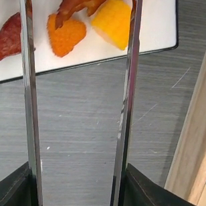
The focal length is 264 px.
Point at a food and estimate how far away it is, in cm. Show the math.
Location: (67, 34)
Edge pixels: (59, 56), (69, 18)
Span in pixels = sqrt((69 - 59)**2 + (56 - 18)**2) = 39 px
True span ~ 3.1 cm
Depth = focal length * true span / span in pixels = 264 * 3.1 / 39 = 21.0 cm
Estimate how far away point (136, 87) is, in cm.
28.1
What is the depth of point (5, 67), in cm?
22.8
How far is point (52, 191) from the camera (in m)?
0.33
